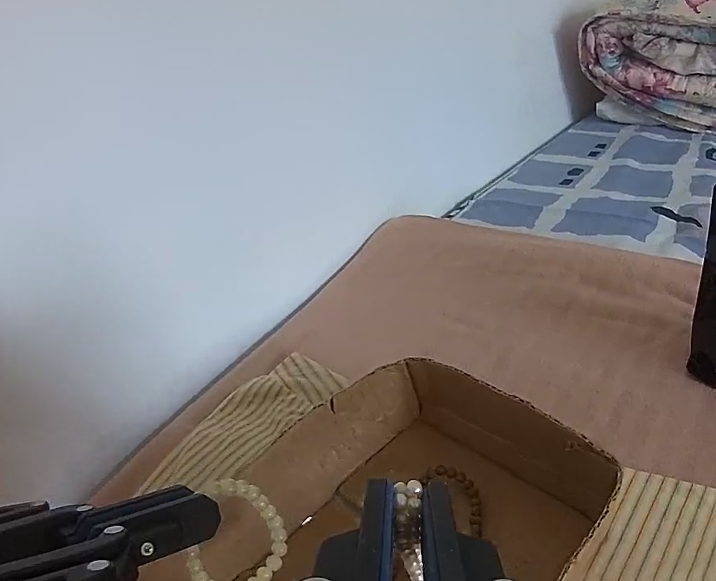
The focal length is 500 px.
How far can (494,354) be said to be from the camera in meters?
0.399

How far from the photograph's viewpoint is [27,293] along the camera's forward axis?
0.342 meters

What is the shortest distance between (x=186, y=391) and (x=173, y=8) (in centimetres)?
36.9

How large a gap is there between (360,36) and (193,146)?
255 mm

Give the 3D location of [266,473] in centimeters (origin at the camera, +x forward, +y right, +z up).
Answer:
(28.2, -5.6, -10.9)

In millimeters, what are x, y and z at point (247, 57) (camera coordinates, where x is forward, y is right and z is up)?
(451, -112, 235)

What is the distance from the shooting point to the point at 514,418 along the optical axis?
26.6 centimetres

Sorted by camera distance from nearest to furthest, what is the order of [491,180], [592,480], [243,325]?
[592,480] < [243,325] < [491,180]

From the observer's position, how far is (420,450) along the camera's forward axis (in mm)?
320

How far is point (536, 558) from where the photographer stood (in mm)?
232

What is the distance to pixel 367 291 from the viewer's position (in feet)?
1.730

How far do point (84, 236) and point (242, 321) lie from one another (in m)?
0.191

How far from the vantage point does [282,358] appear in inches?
18.44

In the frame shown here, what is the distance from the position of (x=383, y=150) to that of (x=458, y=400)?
0.399 m

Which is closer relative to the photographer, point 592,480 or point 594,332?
point 592,480

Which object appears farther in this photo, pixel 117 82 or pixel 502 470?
pixel 117 82

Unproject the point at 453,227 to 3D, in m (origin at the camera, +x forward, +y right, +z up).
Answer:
(0.589, 0.113, 0.077)

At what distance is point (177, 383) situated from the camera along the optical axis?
1.513 ft

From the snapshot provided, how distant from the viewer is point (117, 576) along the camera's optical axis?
110mm

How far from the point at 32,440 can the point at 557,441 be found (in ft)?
1.352

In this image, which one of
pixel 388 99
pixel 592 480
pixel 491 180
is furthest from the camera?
pixel 491 180

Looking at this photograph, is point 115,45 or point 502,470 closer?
point 502,470

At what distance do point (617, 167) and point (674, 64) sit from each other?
0.335 meters
